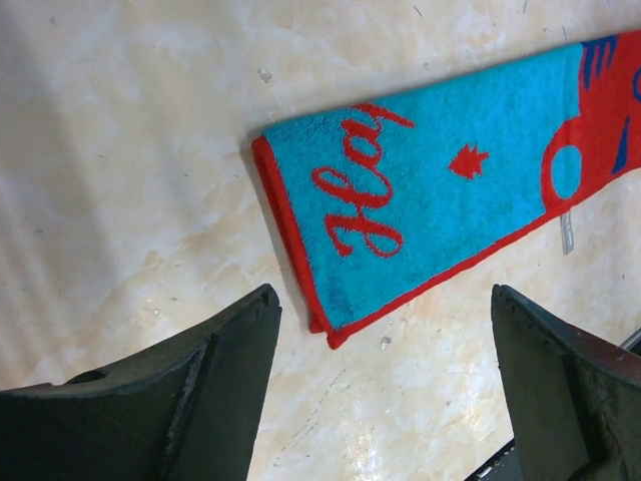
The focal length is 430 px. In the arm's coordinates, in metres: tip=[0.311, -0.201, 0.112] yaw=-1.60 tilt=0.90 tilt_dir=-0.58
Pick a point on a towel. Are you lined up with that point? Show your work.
Towel: at (414, 177)
Where the gripper would land if lowered straight down: (283, 255)
Error right in the picture ~ 0.083 m
Error up in the picture ~ 0.040 m
Picture right, in the arm's axes = (cos(yaw), sin(yaw)) = (cos(-1.60), sin(-1.60)) = (-0.029, -1.000)
Picture up, in the arm's axes = (-sin(yaw), cos(yaw)) = (1.000, -0.029)
Move = error right * picture right + error up * picture up = 0.083 * (-0.029, -1.000) + 0.040 * (1.000, -0.029) = (0.038, -0.084) m
Target = tip + move = (0.311, -0.201) + (0.038, -0.084) = (0.349, -0.285) m
Distance to move = sqrt(0.038**2 + (-0.084)**2) = 0.092 m
Lined up (within 0.02 m)? 0.092 >= 0.02, so no
